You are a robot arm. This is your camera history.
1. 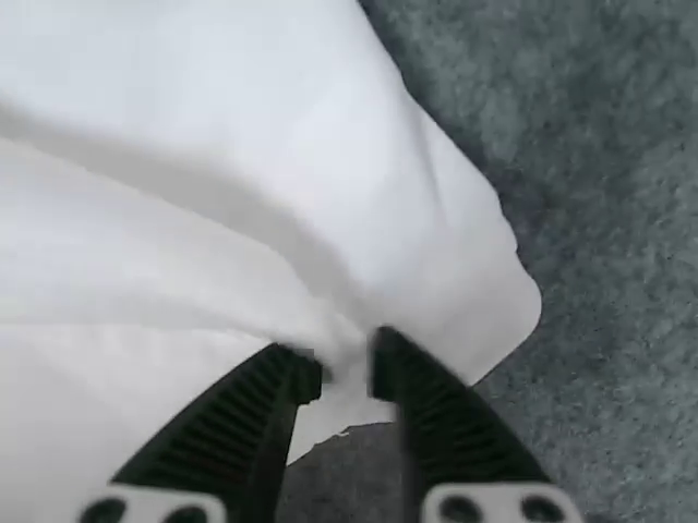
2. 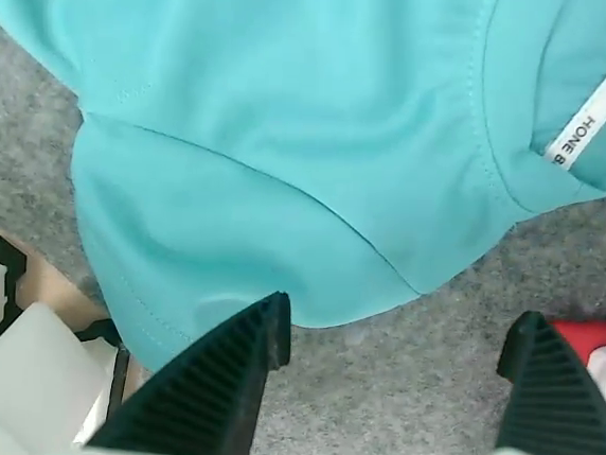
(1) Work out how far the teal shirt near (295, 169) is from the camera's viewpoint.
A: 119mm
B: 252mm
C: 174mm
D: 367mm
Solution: C
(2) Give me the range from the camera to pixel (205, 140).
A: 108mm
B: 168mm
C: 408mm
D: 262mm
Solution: B
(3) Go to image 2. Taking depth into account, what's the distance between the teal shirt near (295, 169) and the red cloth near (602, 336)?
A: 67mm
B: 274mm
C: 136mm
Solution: C
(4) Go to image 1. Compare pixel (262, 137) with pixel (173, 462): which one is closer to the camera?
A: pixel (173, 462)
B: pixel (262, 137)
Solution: A
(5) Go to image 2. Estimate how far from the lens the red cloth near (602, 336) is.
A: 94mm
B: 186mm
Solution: B
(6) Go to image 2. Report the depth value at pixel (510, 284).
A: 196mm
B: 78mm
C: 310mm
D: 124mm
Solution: A
